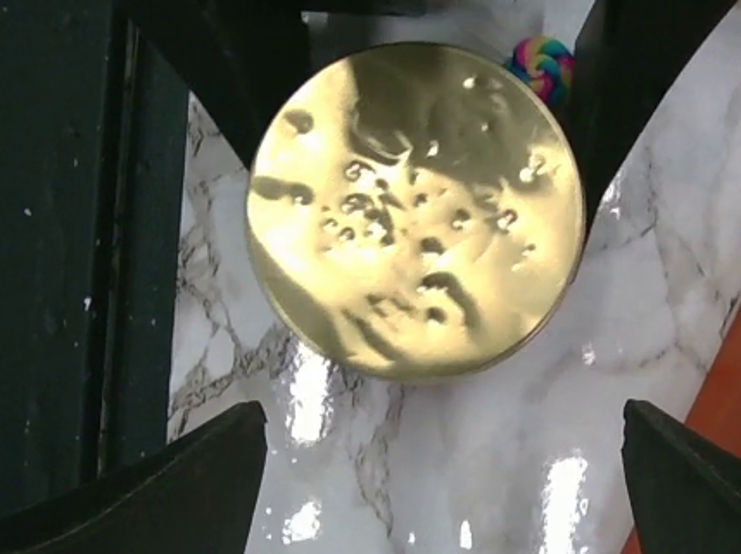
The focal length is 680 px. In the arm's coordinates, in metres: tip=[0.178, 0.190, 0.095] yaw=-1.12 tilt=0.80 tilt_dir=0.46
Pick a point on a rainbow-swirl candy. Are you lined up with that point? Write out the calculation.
Rainbow-swirl candy: pixel (543, 64)
Going straight down, the gripper lands at: (454, 370)
Offset right in the image ≈ 0.030 m
Offset up in the image ≈ 0.100 m
Image right, in the arm's axes = (cos(yaw), sin(yaw)) = (cos(-1.12), sin(-1.12)) = (0.436, -0.900)
Image up, in the arm's axes = (-sin(yaw), cos(yaw)) = (0.900, 0.436)
Move = offset right × image right + offset up × image up = 0.030 × (0.436, -0.900) + 0.100 × (0.900, 0.436) = (0.103, 0.017) m
Target = tip + move = (0.178, 0.190) + (0.103, 0.017) = (0.281, 0.207) m
Distance to move = √(0.103² + 0.017²) = 0.104 m
Lined up (within 0.02 m)? 0.104 ≥ 0.02, so no
